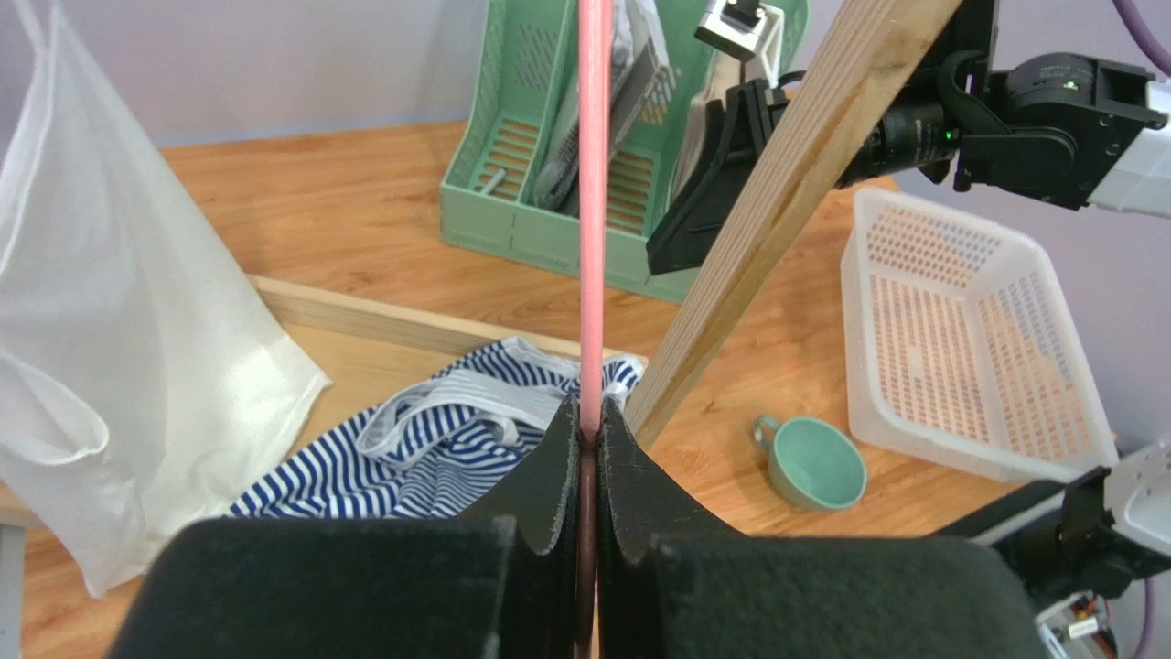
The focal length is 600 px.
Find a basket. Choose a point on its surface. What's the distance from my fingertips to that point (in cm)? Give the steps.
Where the fingertips would meet: pixel (590, 411), depth ≈ 14.9 cm
Basket: pixel (970, 381), depth ≈ 73.5 cm
Ahead = object depth − fingertip depth = 73.5 − 14.9 = 58.6 cm
Right of the fingertips ≈ 47.1 cm
Down from the fingertips ≈ 3.8 cm
Total distance = √(ahead² + right² + down²) = √(58.6² + 47.1² + 3.8²) = 75.3 cm
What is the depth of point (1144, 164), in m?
0.306
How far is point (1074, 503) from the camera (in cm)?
52.5
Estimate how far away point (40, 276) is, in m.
0.291
